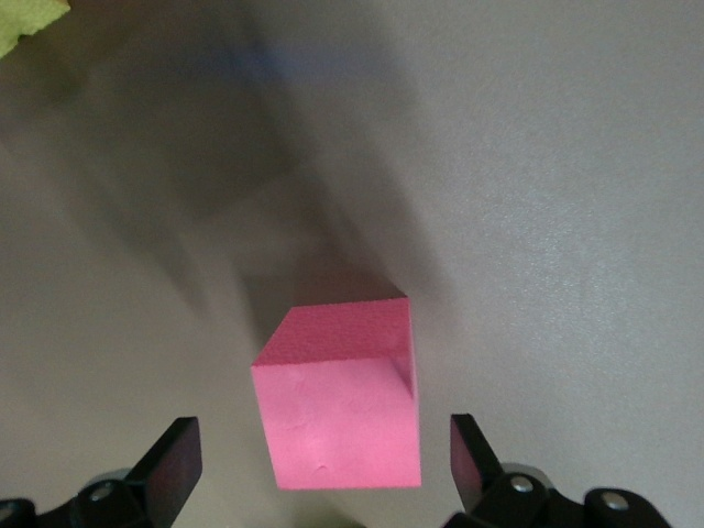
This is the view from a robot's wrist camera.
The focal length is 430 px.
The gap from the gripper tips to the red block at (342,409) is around 0.01 m.
